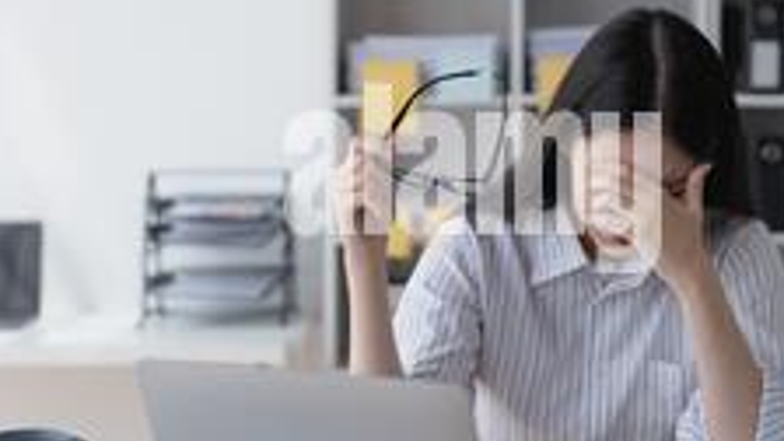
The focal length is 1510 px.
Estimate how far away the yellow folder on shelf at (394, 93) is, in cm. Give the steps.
Edge pixels: (382, 59), (382, 135)
Actual size ≈ 16.2 cm
Size in the image = 135 − 59 = 76 px
Depth = focal length × actual size ÷ size in the image = 1510 × 16.2 ÷ 76 = 321.9 cm
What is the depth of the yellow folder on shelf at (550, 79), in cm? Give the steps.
Edge pixels: (569, 54), (541, 109)
Actual size ≈ 13.3 cm
Size in the image = √((569 − 541)² + (109 − 54)²) = 62 px
Depth = focal length × actual size ÷ size in the image = 1510 × 13.3 ÷ 62 = 323.9 cm
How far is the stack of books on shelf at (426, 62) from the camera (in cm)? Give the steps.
Edge pixels: (349, 70), (502, 69)
Actual size ≈ 33.2 cm
Size in the image = √((502 − 349)² + (70 − 69)²) = 153 px
Depth = focal length × actual size ÷ size in the image = 1510 × 33.2 ÷ 153 = 327.7 cm
